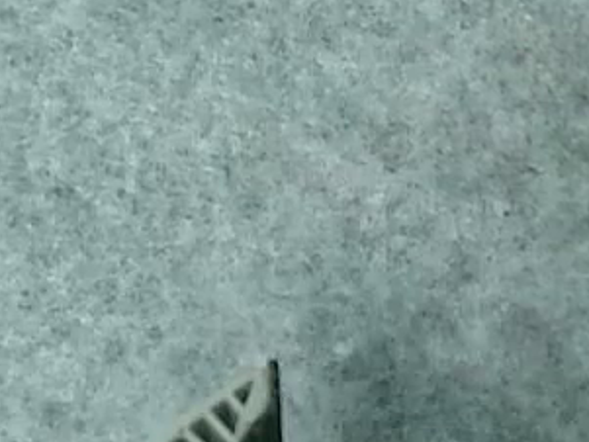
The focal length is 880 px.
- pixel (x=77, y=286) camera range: 155mm
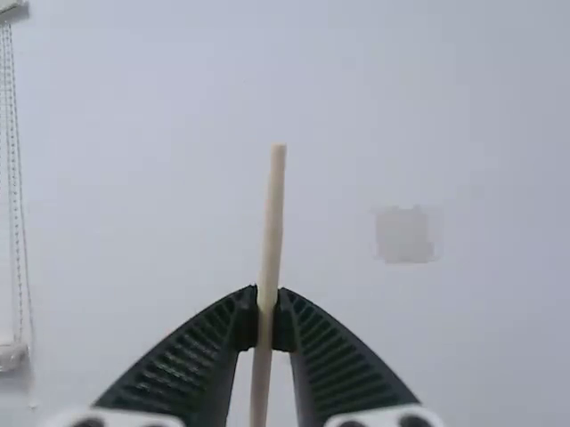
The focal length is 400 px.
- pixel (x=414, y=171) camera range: 453mm
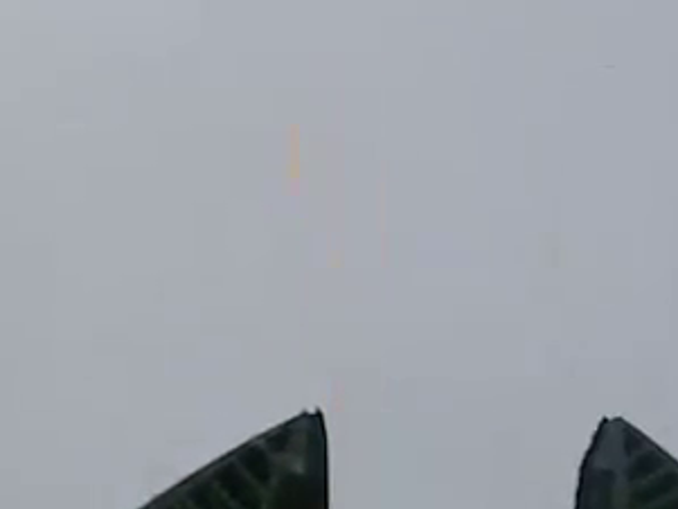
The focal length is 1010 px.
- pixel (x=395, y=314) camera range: 406mm
